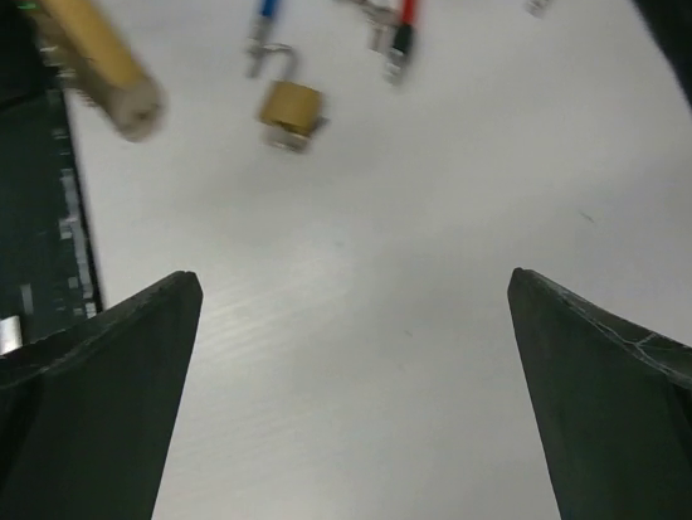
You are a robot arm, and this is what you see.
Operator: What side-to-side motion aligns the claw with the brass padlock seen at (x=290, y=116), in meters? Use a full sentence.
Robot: The sideways correction needed to align the end effector with the brass padlock seen at (x=290, y=116) is 0.045 meters left.
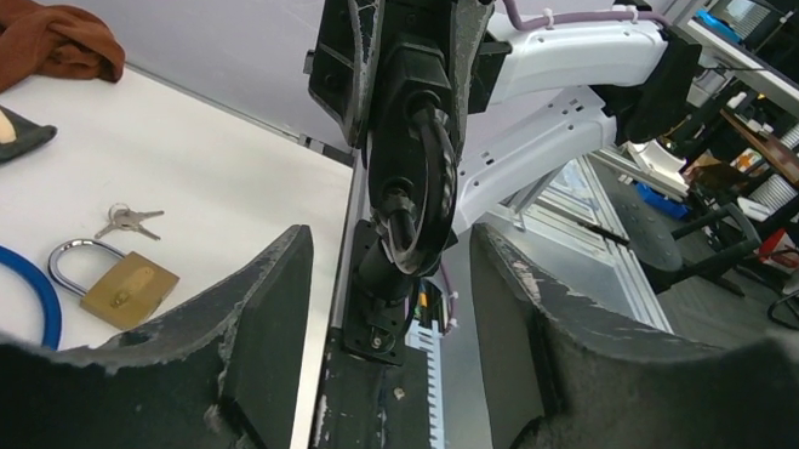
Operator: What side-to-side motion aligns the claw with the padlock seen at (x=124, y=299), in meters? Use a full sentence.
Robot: The sideways correction needed to align the end effector with the padlock seen at (x=124, y=299) is 0.228 meters left.
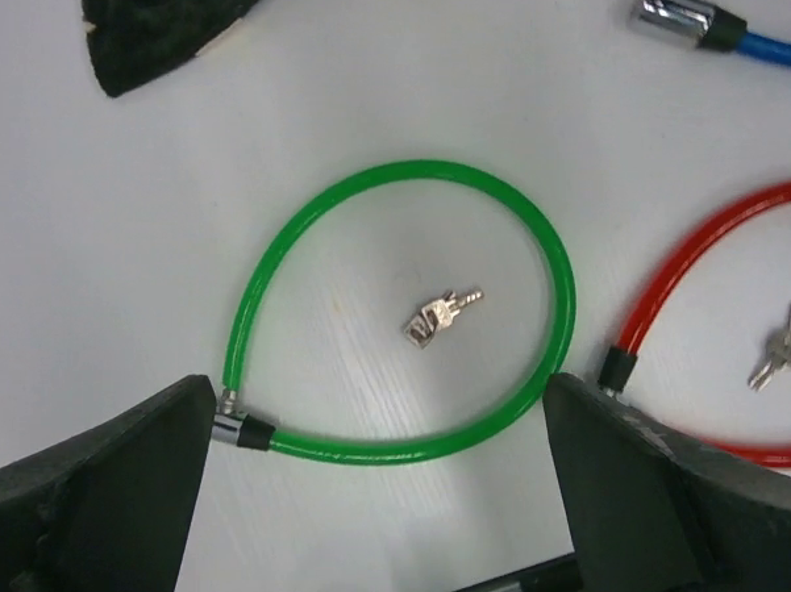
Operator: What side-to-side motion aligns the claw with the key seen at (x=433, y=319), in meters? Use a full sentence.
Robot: The sideways correction needed to align the end effector with the key seen at (x=433, y=319) is 0.032 meters right.
